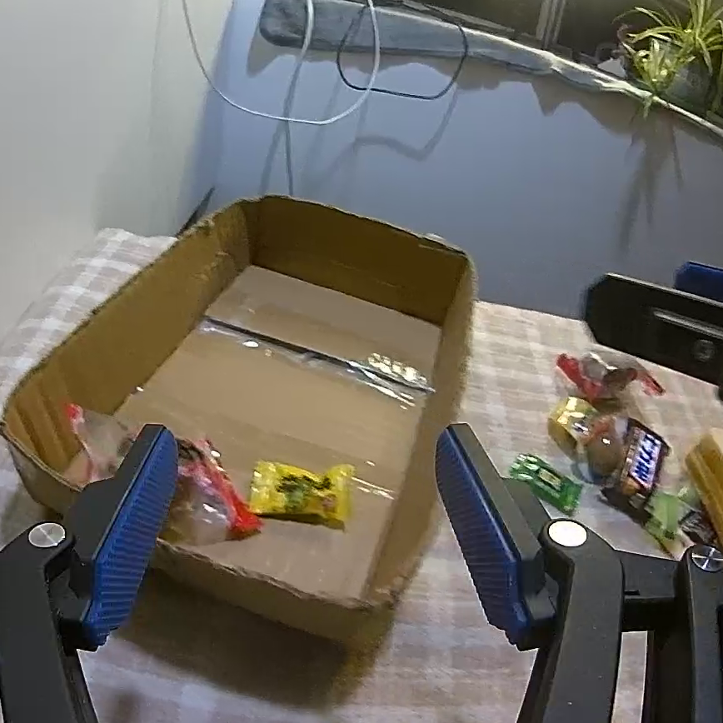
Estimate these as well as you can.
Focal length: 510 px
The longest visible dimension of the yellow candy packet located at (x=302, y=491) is 0.048 m.
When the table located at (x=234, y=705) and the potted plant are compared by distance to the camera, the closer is the table.
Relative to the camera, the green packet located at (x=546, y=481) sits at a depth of 0.260 m.
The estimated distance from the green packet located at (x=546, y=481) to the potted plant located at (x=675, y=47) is 0.756 m.
